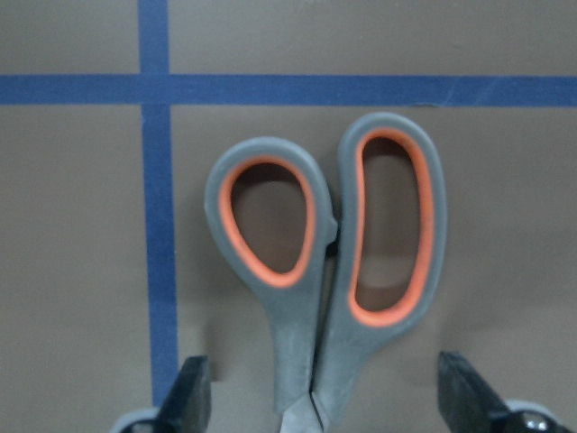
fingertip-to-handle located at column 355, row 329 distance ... 31 millimetres
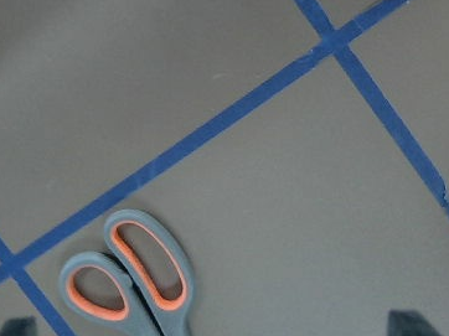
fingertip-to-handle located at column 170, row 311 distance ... 197 millimetres
